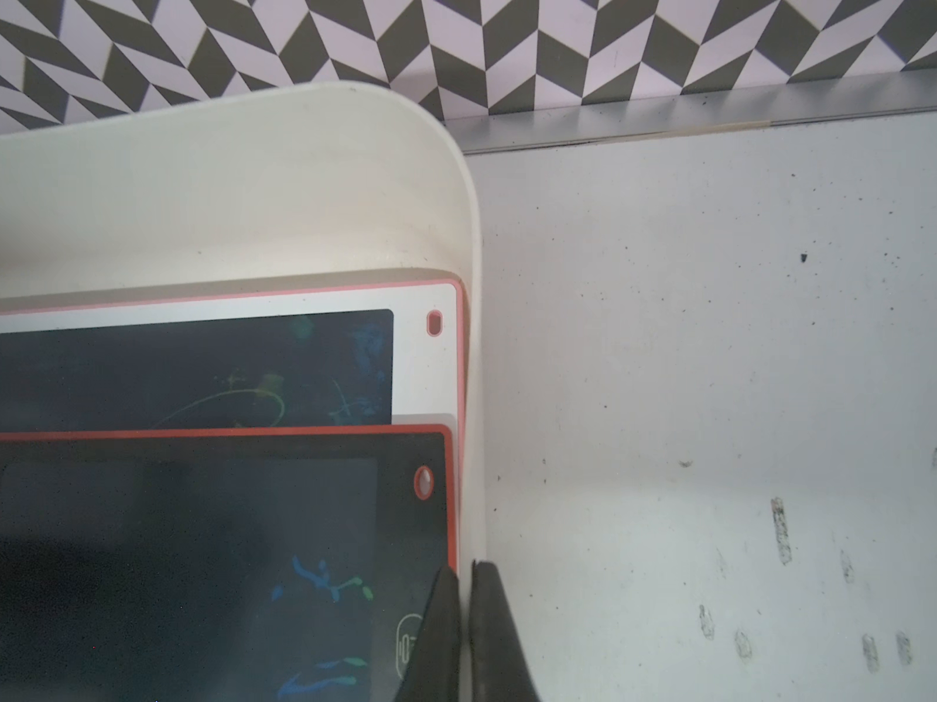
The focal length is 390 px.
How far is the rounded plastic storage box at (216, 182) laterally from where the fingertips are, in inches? Left 2.8 inches
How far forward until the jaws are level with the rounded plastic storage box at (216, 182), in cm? 7.8 centimetres
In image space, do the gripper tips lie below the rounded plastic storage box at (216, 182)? Yes
